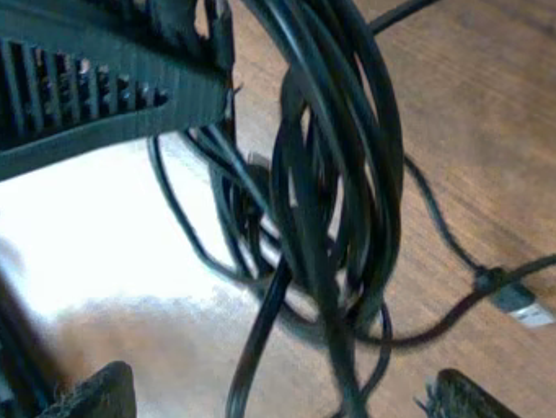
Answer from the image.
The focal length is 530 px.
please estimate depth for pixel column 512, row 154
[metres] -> 0.210 metres
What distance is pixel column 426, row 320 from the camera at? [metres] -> 0.223 metres
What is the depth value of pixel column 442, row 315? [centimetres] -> 21.9 centimetres
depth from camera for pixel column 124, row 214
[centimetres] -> 34.6 centimetres
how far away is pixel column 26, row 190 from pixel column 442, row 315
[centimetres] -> 33.8 centimetres
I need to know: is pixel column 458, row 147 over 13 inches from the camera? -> no
